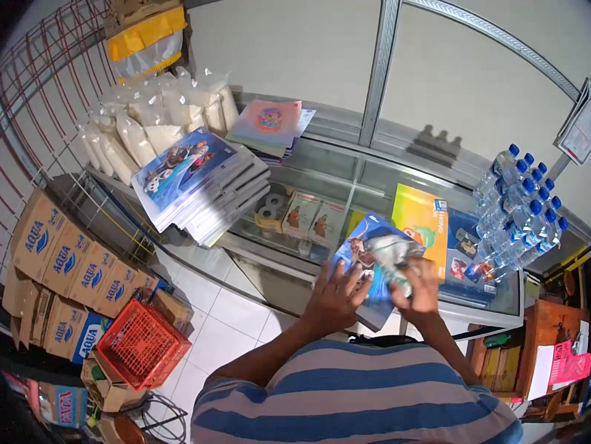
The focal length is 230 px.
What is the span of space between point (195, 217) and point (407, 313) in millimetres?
451

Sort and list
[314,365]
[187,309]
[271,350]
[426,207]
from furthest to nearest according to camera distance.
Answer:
1. [187,309]
2. [426,207]
3. [271,350]
4. [314,365]

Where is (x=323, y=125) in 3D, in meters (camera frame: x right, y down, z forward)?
(0.149, -0.532, 1.178)

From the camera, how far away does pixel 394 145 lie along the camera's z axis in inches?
43.31

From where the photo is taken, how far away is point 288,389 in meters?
0.250

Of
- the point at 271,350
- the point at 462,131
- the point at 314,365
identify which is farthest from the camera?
the point at 462,131

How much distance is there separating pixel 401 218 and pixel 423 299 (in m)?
0.334

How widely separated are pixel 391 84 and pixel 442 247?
0.910 metres

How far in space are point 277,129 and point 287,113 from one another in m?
0.080

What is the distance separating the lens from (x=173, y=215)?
37.9 cm

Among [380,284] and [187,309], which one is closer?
[380,284]

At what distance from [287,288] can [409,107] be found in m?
1.207

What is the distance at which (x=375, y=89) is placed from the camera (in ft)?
3.007

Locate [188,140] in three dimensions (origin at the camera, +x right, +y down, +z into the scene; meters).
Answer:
(-0.244, -0.178, 0.448)

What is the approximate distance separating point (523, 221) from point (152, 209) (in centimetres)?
75.5

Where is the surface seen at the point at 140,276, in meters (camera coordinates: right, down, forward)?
(-1.007, 0.358, 1.195)

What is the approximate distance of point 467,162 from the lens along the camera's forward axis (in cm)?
92.3

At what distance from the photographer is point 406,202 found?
2.126ft

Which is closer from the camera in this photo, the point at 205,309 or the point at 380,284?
the point at 380,284

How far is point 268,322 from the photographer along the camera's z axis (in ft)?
4.544

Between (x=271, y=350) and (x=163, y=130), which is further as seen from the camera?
(x=163, y=130)

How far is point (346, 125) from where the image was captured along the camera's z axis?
4.017 ft

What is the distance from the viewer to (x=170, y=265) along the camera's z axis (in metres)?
1.672
